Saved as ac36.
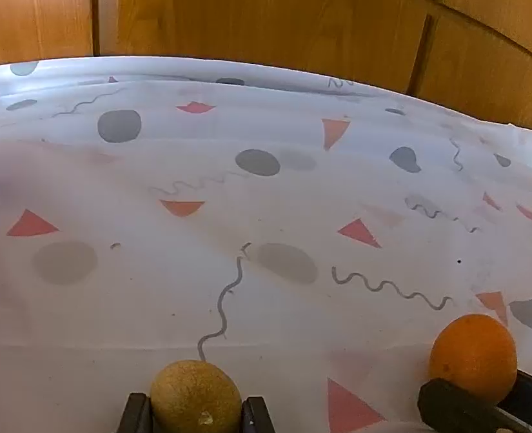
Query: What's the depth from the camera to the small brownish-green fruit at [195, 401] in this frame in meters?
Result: 0.100
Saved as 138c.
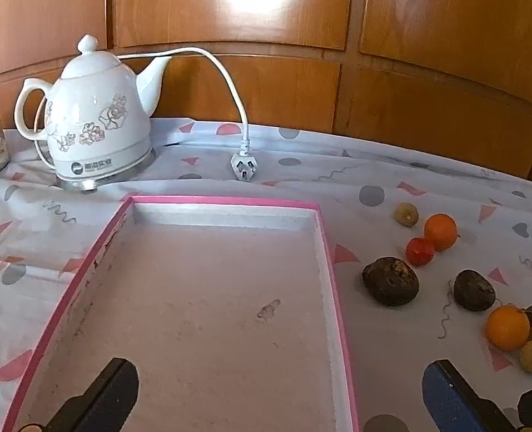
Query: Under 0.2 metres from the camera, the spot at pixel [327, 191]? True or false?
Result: False
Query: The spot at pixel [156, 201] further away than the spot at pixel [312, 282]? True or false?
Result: True
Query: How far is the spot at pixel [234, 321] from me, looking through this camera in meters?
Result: 0.231
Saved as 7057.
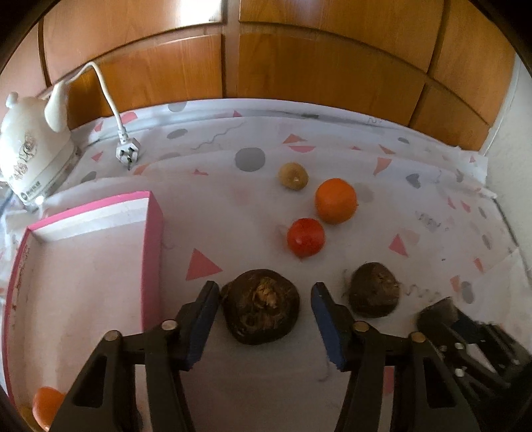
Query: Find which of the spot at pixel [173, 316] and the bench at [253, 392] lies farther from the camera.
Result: spot at pixel [173, 316]
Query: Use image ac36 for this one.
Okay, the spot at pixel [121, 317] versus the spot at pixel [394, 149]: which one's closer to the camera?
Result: spot at pixel [121, 317]
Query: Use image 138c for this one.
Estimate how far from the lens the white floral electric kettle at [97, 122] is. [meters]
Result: 0.368
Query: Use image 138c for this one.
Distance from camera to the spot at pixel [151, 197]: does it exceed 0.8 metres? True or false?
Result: False
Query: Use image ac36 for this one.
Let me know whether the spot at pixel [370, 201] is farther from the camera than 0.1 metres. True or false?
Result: True
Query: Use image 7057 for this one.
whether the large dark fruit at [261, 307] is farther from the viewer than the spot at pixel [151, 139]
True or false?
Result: False
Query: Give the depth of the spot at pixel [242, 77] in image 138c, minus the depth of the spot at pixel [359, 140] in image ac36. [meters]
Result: 0.177
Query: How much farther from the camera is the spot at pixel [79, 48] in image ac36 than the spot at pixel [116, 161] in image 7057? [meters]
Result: 0.160
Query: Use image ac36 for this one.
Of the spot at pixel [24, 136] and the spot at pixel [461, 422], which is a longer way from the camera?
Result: spot at pixel [24, 136]
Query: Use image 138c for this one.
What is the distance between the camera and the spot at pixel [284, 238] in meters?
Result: 0.317
